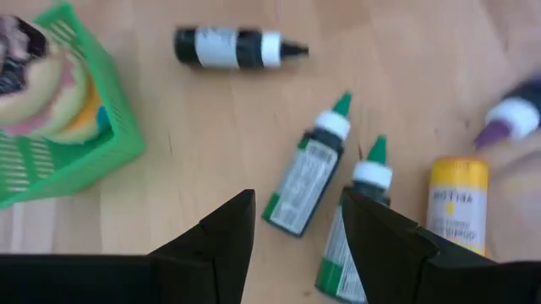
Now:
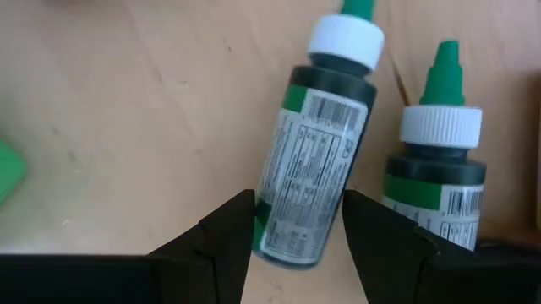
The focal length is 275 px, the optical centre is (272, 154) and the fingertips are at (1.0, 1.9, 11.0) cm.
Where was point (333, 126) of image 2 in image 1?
[319, 159]
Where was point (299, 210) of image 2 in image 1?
[294, 197]
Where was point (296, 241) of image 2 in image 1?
[290, 216]
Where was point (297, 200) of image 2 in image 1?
[294, 192]
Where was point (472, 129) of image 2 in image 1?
[387, 178]
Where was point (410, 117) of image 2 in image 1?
[359, 166]
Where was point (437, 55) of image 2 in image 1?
[376, 140]
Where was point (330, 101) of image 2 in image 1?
[319, 148]
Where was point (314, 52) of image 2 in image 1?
[316, 125]
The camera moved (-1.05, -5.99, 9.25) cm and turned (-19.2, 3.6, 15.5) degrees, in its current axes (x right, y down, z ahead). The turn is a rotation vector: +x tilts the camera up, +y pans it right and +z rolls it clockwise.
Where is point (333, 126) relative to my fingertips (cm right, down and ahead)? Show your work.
In image 1: (319, 159)
Lens distortion: small
Without the rotation = (319, 159) rotated by (19.2, -3.6, -15.5) degrees = (290, 54)
Shift in y = 54 - 126 = -72 px
Pixels from centre = 54 - 154 = -100 px
Depth = (focal length * move down - pixels from centre * move ahead) / shift = (275 * (-5.99) - (-100) * 9.25) / (-72) = (-1647.25 - (-925)) / (-72) = -722.25 / (-72) = 10.0 cm
Right of the camera = (x - centre x) * depth / focal length = (333 - 272) * 10.0 / 275 = 2.2 cm
Down from the camera = (y - centre y) * depth / focal length = (126 - 154) * 10.0 / 275 = -1.0 cm
Offset = (right, down, depth) - fingertips = (2.2, -1.0, 10.0) - (1.0, 1.9, 11.0) = (1.2, -2.9, -1.0) cm
Would closing now pinch that exact spot? no
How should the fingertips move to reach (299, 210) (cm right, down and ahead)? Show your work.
In image 1: (294, 197)
Lens distortion: small
Without the rotation = (294, 197) rotated by (19.2, -3.6, -15.5) degrees = (275, 100)
Shift in y = 100 - 210 = -110 px
Pixels from centre = 100 - 154 = -54 px
Depth = (focal length * move down - pixels from centre * move ahead) / shift = (275 * (-5.99) - (-54) * 9.25) / (-110) = (-1647.25 - (-499.5)) / (-110) = -1147.75 / (-110) = 10.4 cm
Right of the camera = (x - centre x) * depth / focal length = (299 - 272) * 10.4 / 275 = 1.0 cm
Down from the camera = (y - centre y) * depth / focal length = (210 - 154) * 10.4 / 275 = 2.1 cm
Offset = (right, down, depth) - fingertips = (1.0, 2.1, 10.4) - (1.0, 1.9, 11.0) = (0.0, 0.2, -0.6) cm
Would closing now pinch that exact spot? yes
